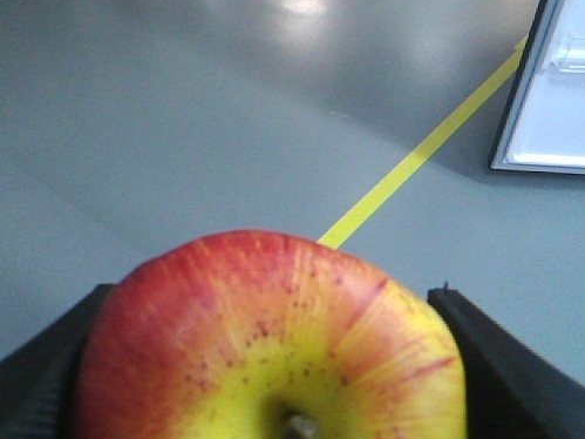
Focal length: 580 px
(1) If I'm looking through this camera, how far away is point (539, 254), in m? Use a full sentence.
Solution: In this image, the depth of point (539, 254) is roughly 1.520 meters.
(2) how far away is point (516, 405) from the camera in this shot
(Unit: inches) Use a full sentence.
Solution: The distance from the camera to point (516, 405) is 3.3 inches.
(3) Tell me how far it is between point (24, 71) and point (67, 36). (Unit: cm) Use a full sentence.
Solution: The 3D distance between point (24, 71) and point (67, 36) comes to 27.8 centimeters.
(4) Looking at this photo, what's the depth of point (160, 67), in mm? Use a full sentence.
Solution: The camera is separated from point (160, 67) by 2143 millimeters.
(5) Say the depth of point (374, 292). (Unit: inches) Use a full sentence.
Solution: The camera sees point (374, 292) at a depth of 3.8 inches.
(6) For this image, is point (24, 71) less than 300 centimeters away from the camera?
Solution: yep
